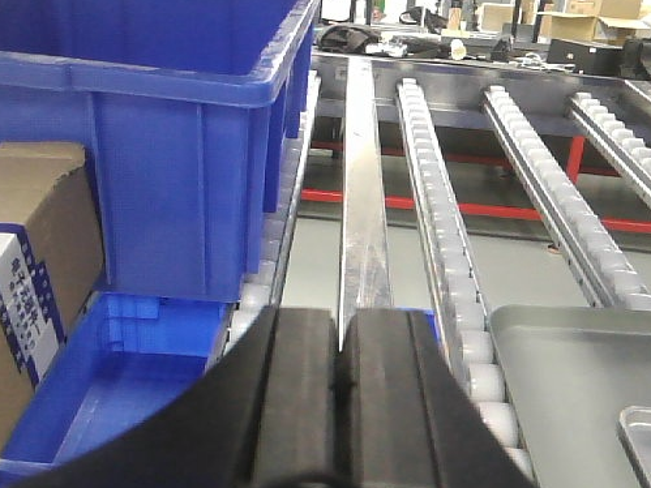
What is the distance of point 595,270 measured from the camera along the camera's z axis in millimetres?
601

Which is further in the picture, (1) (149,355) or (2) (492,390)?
(1) (149,355)

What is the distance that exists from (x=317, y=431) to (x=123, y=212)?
373 millimetres

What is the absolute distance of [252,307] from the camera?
0.49m

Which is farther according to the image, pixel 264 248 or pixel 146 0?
pixel 146 0

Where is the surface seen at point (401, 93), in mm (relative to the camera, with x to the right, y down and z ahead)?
(126, -251, 1062)

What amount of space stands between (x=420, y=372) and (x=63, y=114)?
1.156ft

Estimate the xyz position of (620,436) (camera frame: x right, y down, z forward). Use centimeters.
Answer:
(17.8, 11.6, 39.9)

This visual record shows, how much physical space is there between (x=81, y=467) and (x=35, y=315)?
0.33 m

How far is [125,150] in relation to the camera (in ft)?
1.33

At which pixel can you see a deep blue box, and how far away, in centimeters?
(123, 101), 38.2 centimeters

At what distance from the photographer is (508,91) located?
1.09 meters

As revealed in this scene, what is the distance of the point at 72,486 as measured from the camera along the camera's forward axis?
0.07m

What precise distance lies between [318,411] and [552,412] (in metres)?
0.37

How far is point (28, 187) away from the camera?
1.171ft

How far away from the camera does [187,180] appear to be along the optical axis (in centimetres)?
41.9

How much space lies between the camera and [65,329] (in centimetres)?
42.1
